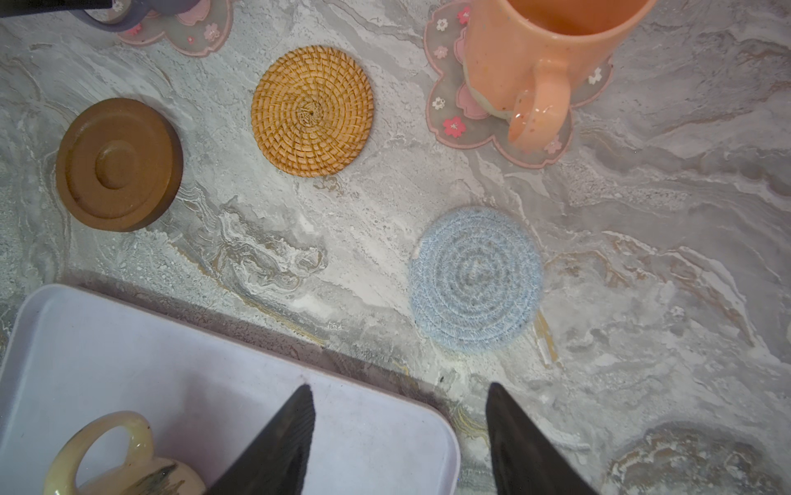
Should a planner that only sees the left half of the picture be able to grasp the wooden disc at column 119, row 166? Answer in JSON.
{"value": "yes"}
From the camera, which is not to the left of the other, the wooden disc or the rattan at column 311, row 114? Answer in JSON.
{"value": "the rattan"}
